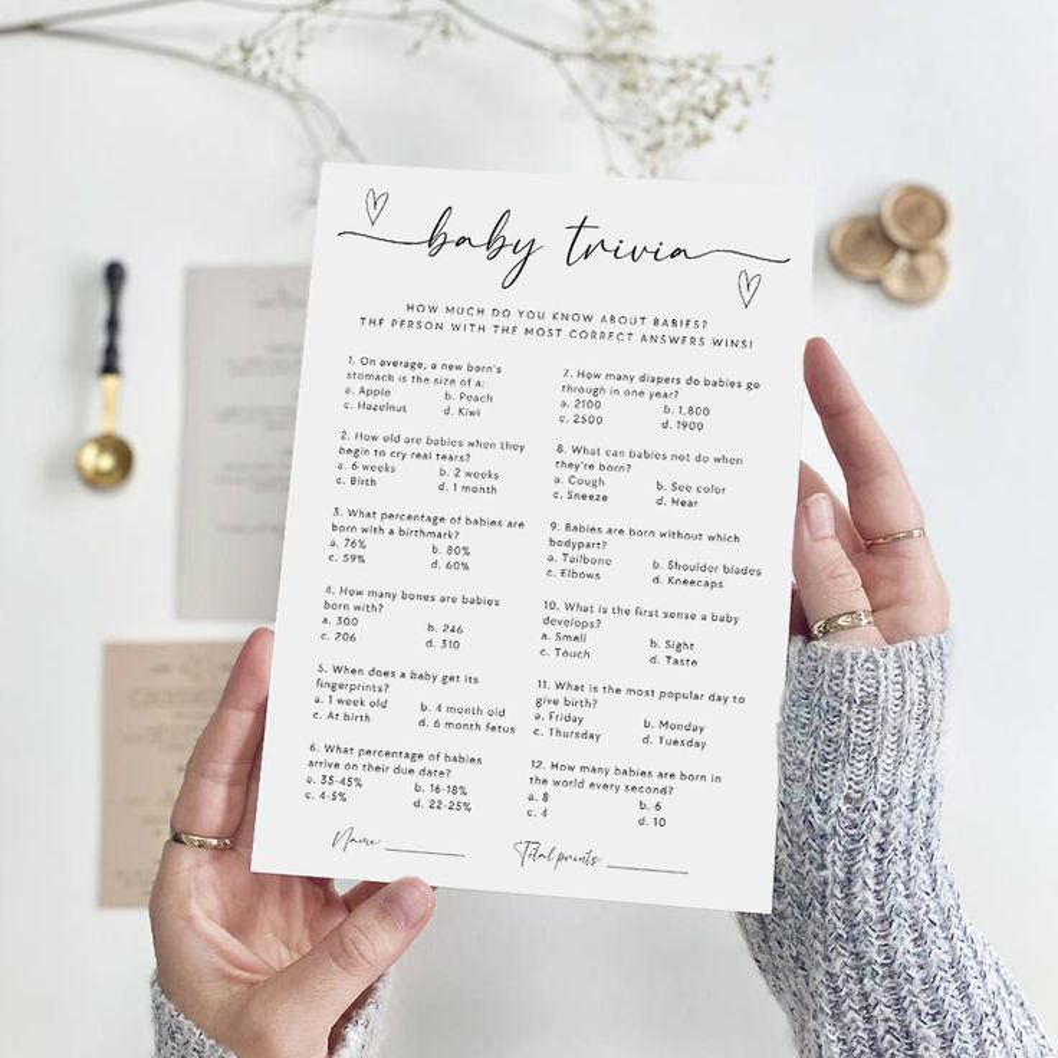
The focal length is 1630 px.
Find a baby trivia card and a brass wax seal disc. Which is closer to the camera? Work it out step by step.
Baby trivia card: at (541, 539), depth ≈ 41.2 cm
Brass wax seal disc: at (863, 247), depth ≈ 53.7 cm
Compare the depths: 41.2 < 53.7
Closer: baby trivia card
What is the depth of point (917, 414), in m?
0.54
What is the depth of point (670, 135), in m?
0.55
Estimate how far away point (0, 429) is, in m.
0.56
